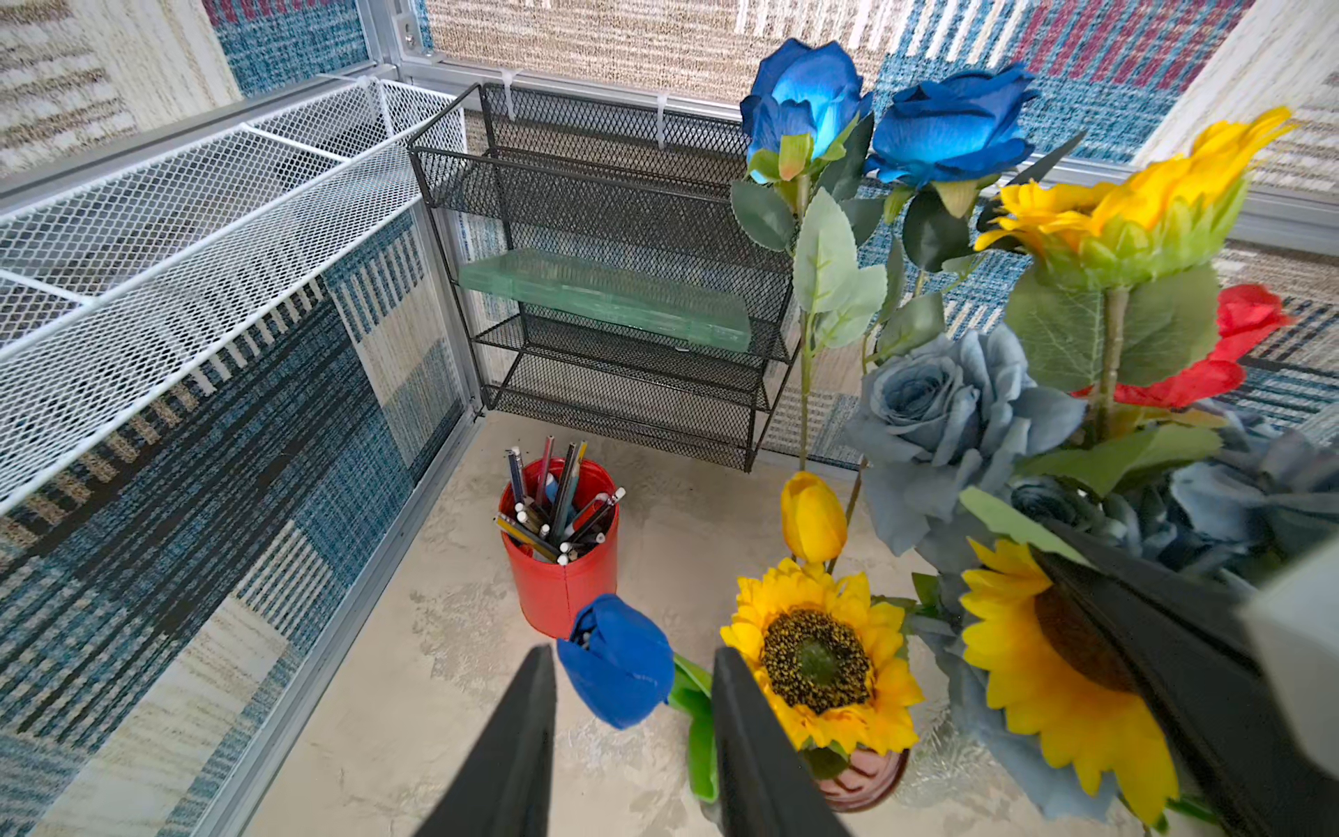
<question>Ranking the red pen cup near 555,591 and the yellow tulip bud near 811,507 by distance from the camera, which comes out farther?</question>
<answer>red pen cup</answer>
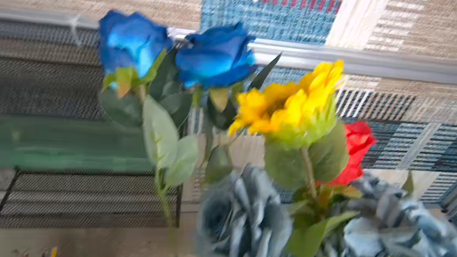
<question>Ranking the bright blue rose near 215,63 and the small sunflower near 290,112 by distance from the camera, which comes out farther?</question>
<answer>bright blue rose</answer>
